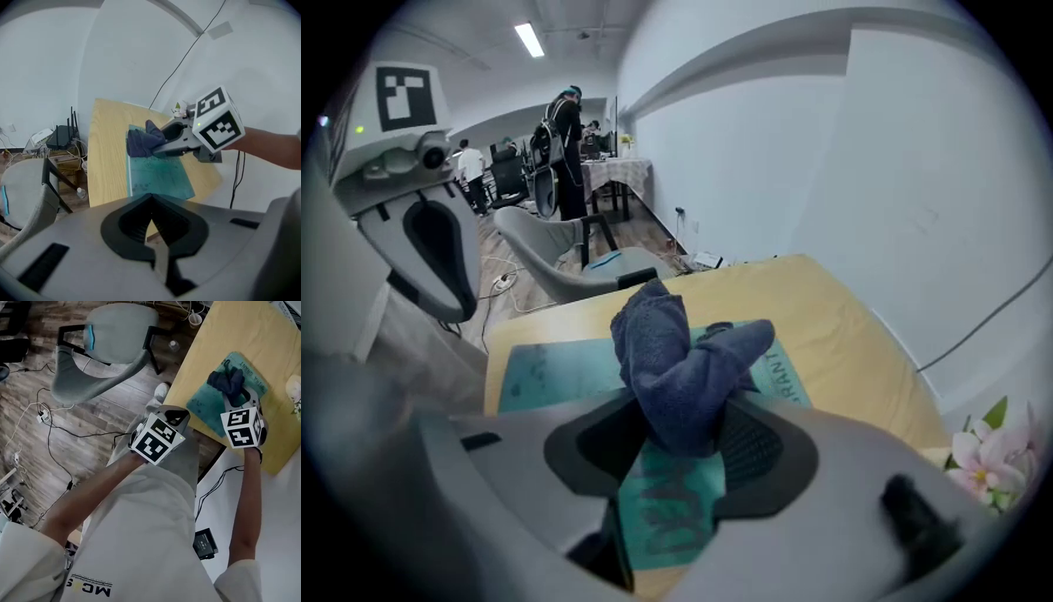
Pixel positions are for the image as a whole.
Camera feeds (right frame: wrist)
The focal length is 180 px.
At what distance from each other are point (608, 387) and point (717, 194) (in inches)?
45.14

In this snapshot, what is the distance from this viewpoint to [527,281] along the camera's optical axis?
127.8 centimetres

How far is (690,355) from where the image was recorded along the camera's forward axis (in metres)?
0.097

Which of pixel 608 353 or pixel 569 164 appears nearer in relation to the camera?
pixel 608 353

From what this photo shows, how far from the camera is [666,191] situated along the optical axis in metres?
1.643

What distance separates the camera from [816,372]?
0.568ft

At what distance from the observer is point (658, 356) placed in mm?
98

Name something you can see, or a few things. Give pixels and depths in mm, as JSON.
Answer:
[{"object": "bunched dark-blue cloth", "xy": [678, 364], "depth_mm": 93}]

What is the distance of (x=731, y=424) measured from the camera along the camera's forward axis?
3.01 inches

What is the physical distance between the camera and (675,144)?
1235 millimetres

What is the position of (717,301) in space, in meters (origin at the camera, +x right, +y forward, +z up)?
(0.055, 0.237, -0.001)

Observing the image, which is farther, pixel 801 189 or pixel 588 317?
pixel 801 189

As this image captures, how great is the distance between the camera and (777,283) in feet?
0.903

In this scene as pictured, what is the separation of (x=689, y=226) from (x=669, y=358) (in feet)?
4.884

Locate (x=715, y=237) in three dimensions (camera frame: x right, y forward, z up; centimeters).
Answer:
(25.0, 111.6, 42.2)

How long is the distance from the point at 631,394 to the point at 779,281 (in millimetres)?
291

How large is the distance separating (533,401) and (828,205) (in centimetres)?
73.1

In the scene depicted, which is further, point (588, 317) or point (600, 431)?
point (588, 317)
